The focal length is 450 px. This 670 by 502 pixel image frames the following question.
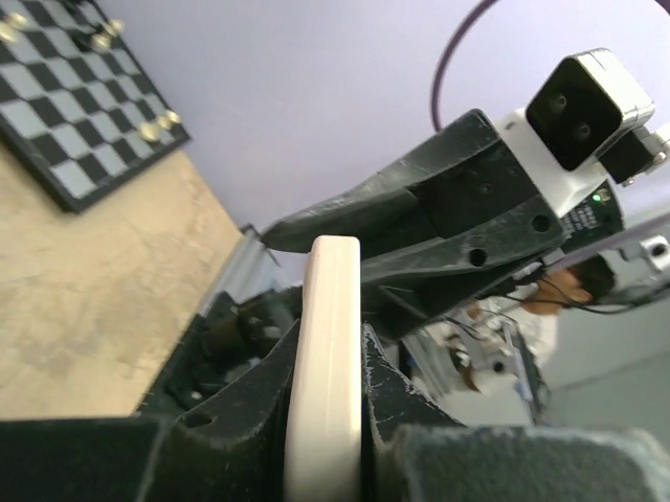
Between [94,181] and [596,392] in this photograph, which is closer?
[94,181]

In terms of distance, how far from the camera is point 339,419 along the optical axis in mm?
71

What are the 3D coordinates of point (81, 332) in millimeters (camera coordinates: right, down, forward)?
(-247, 79, 449)

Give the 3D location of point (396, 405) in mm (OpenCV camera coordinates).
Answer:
(11, 27, 79)

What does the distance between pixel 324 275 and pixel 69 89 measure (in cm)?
57.9

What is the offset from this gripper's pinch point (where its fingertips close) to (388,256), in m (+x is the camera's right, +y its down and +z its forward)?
(0.022, -0.023, 0.031)

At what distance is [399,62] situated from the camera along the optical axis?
0.69 metres

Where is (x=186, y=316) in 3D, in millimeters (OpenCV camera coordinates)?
(-192, 85, 595)

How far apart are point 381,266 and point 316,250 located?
0.236ft

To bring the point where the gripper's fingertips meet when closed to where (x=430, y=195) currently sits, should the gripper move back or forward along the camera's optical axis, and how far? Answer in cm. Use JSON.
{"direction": "forward", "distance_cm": 7.2}

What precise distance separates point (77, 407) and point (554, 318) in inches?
62.39

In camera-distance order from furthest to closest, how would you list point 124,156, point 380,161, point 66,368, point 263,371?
point 380,161
point 124,156
point 66,368
point 263,371

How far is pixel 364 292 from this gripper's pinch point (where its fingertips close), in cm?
3.8

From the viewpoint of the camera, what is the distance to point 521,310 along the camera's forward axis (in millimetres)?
1628

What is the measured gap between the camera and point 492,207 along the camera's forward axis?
0.694ft

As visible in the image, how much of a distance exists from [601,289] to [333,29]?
54.69 inches

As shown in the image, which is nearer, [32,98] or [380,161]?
[32,98]

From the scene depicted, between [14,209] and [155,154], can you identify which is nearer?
[14,209]

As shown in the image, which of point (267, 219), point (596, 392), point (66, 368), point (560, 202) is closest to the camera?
point (560, 202)

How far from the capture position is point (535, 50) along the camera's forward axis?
667mm

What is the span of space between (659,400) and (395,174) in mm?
3223

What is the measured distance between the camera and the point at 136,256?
1.835 feet

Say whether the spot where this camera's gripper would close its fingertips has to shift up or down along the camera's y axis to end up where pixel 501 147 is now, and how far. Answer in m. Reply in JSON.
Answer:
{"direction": "up", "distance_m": 0.075}

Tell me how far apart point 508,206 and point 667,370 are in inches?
129.67

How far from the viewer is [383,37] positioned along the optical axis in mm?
679

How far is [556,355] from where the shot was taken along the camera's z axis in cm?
290.2

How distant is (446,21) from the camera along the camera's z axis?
662 millimetres
